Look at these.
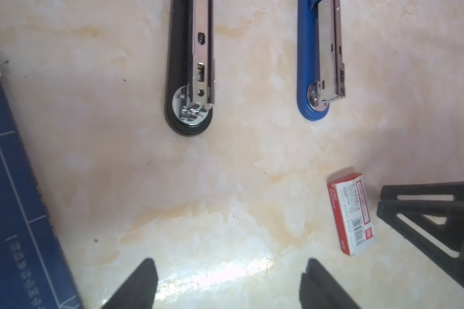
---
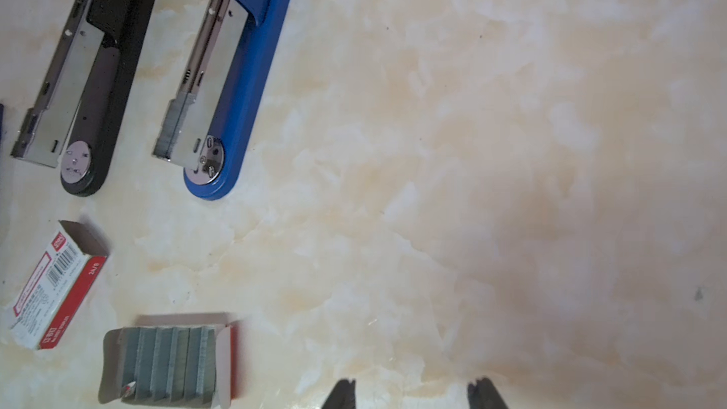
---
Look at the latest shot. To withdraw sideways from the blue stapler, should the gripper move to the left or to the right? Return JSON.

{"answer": "right"}

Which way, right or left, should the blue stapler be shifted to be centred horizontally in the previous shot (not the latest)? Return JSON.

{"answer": "left"}

